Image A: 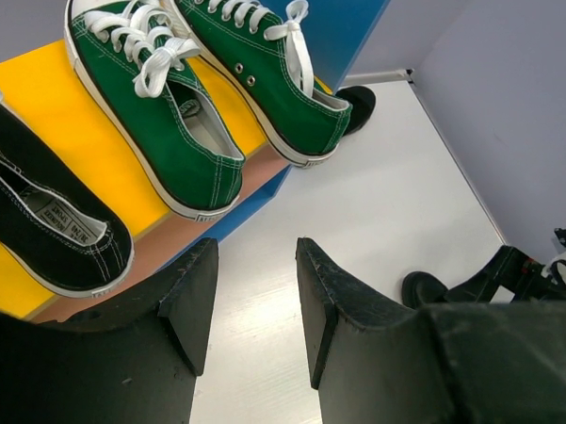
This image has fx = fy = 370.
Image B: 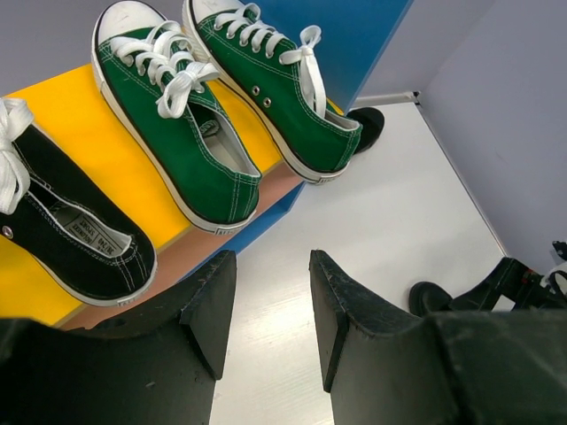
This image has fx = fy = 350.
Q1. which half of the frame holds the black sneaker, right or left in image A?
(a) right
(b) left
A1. (b)

